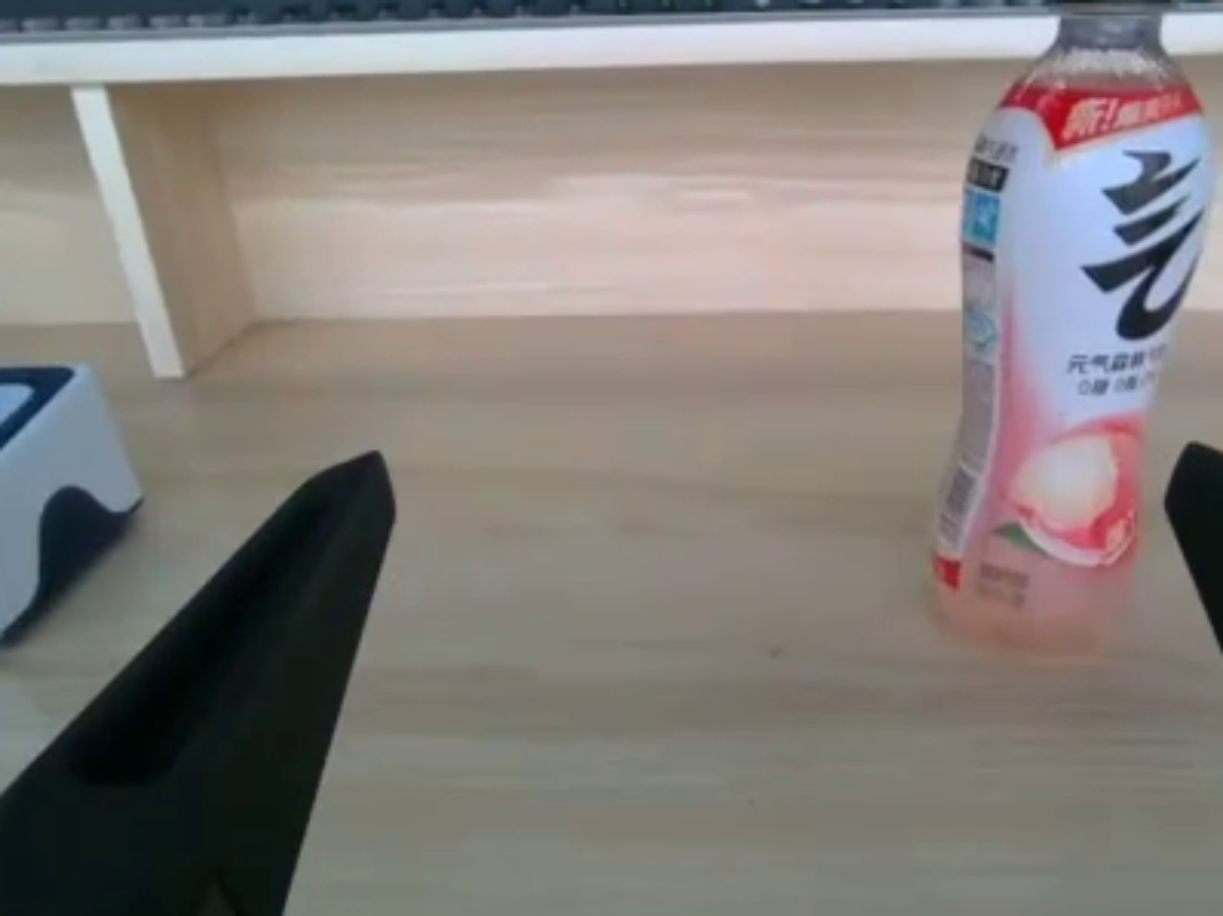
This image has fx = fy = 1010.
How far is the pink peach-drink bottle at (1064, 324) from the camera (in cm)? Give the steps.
Actual size: about 5.8 cm
Edges: (964, 304), (1168, 345)
Size in the image = sqrt((1168 - 964)^2 + (345 - 304)^2) = 208 px
Distance = focal length * actual size / size in the image = 1010 * 5.8 / 208 = 28.2 cm
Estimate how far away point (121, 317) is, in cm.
65.5
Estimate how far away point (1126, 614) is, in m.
0.37
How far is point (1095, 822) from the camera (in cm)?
28.4
